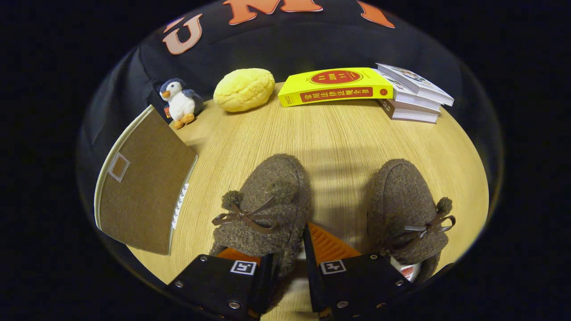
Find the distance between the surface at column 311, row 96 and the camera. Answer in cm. 28.9 centimetres
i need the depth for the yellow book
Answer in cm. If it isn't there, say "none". 25.4 centimetres
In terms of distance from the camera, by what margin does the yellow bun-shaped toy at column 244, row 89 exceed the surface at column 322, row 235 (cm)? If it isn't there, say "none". 17.5 centimetres
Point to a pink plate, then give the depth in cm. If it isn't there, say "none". none
